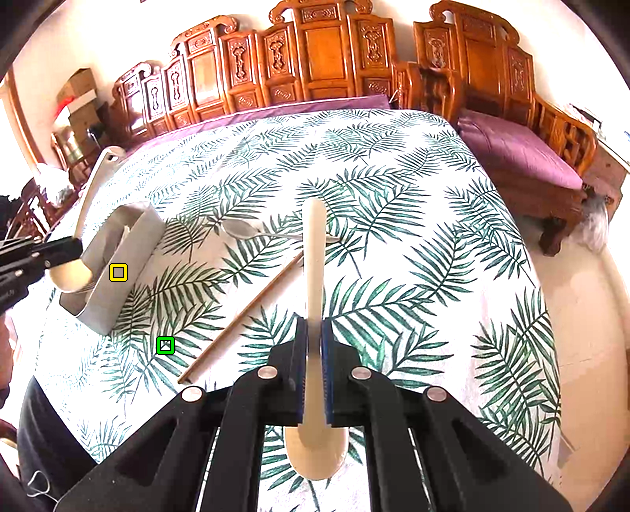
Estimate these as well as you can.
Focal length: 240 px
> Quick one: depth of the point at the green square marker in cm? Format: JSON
{"value_cm": 20.9}
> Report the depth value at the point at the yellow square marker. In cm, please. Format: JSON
{"value_cm": 23.9}
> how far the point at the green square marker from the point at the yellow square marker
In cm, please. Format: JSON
{"value_cm": 12.7}
